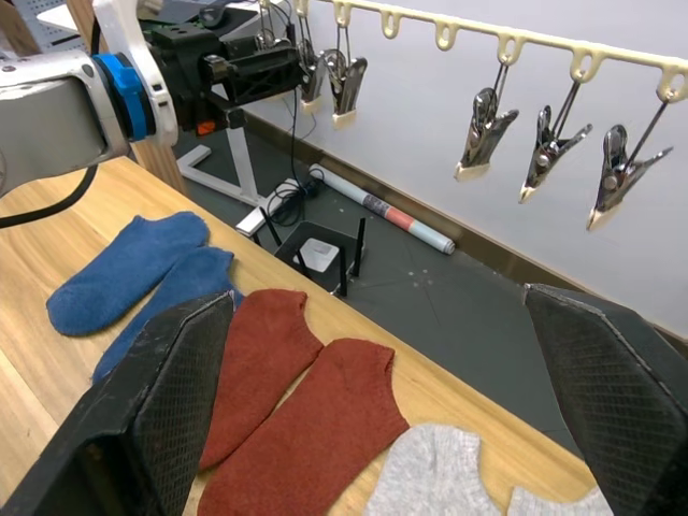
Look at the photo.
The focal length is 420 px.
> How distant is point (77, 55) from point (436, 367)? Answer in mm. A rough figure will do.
Roughly 335 mm
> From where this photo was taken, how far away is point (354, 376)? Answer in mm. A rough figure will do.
Roughly 350 mm
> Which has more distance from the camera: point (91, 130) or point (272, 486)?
Point (272, 486)
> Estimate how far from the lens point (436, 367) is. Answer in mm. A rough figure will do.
Roughly 364 mm
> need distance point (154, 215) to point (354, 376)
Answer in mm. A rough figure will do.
Roughly 320 mm
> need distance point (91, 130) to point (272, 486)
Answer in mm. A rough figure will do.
Roughly 259 mm
